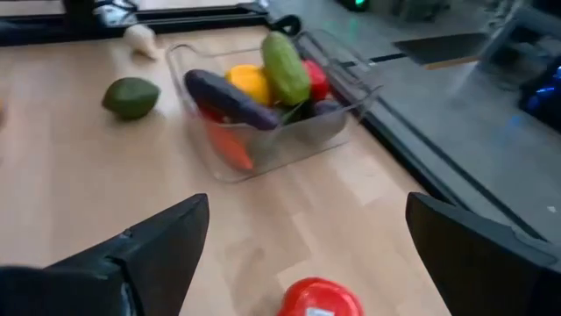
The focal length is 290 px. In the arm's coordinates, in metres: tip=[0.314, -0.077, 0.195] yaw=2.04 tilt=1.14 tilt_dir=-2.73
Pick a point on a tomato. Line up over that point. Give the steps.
Tomato: at (320, 298)
Where the gripper would land: below the picture
Gap right in the picture: about 0.037 m
Gap up in the picture: about 0.016 m
Picture right, in the arm's axes = (cos(yaw), sin(yaw)) = (cos(2.04), sin(2.04)) = (-0.452, 0.892)
Picture up, in the arm's axes = (-sin(yaw), cos(yaw)) = (-0.892, -0.452)
Move = gap right * picture right + gap up * picture up = 0.037 * (-0.452, 0.892) + 0.016 * (-0.892, -0.452) = (-0.031, 0.026) m
Goal = tip + move = (0.314, -0.077) + (-0.031, 0.026) = (0.283, -0.051) m
Distance to move = sqrt((-0.031)^2 + 0.026^2) = 0.040 m
Lined up to begin with (within 0.02 m)? 0.040 >= 0.02, so no
